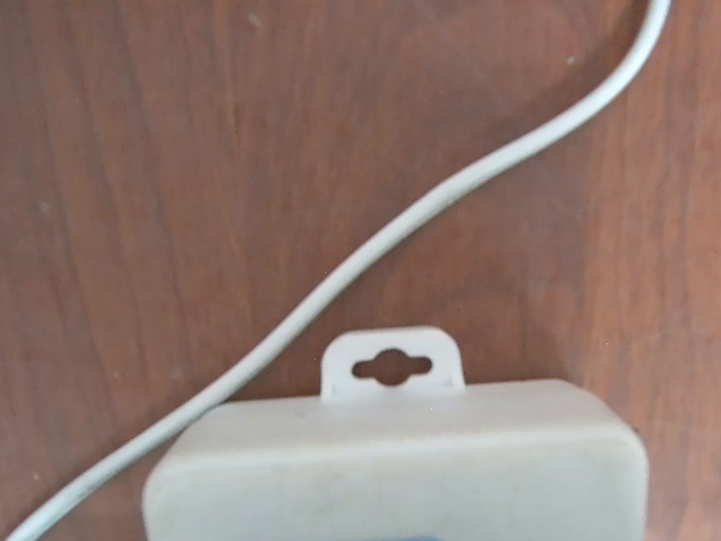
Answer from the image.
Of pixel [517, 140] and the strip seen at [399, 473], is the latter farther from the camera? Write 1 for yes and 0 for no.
0
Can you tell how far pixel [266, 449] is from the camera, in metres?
0.074 metres.
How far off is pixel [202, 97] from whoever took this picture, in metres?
0.094 metres.
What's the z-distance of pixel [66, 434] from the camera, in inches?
4.0 inches.
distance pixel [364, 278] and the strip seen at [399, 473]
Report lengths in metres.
0.036 metres.
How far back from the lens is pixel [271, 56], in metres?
0.092 metres.
